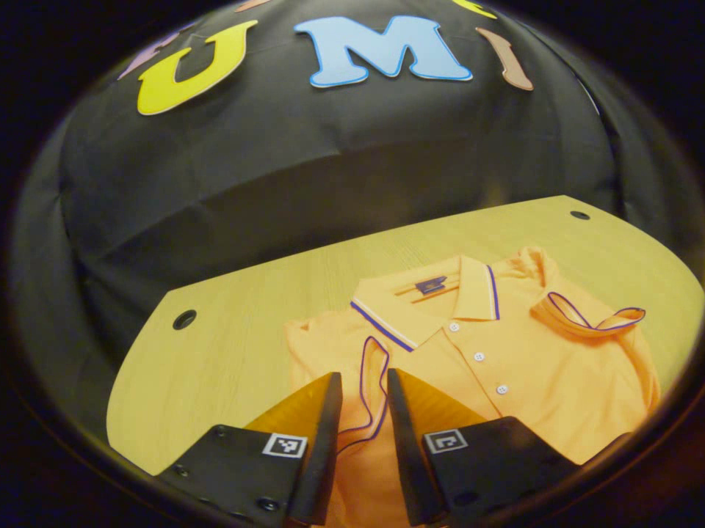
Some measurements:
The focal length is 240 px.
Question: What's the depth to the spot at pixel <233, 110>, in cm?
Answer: 32.7 cm

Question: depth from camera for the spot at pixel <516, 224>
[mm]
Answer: 384 mm

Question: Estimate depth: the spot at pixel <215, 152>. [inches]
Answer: 14.4 in

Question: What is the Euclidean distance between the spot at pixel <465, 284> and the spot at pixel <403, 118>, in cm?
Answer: 37.5 cm

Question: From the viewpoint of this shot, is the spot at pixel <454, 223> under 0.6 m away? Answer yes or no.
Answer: Yes

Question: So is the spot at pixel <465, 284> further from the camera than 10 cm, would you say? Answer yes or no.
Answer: Yes

